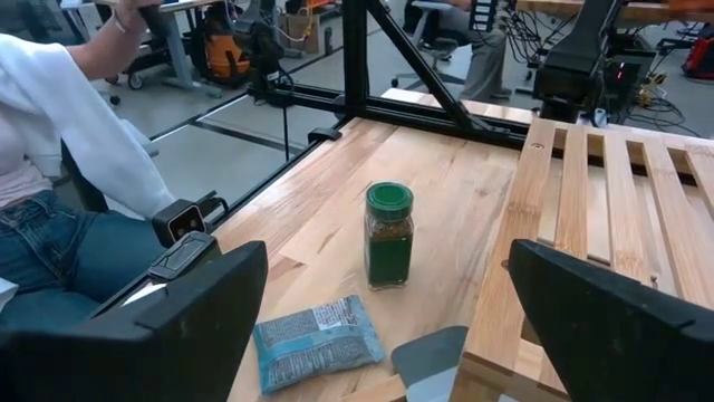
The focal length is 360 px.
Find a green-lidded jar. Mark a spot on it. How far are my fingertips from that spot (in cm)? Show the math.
Where the fingertips would meet: at (390, 262), depth ≈ 10.9 cm
Green-lidded jar: at (391, 197), depth ≈ 33.4 cm
Ahead = object depth - fingertip depth = 33.4 - 10.9 = 22.5 cm
Right of the fingertips ≈ 2.3 cm
Down from the fingertips ≈ -2.2 cm
Distance = √(ahead² + right² + down²) = √(22.5² + 2.3² + (-2.2)²) = 22.7 cm
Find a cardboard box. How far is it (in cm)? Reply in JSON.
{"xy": [293, 22], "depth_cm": 337.8}
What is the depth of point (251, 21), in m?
0.730
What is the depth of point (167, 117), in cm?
252.3
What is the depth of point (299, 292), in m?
0.380
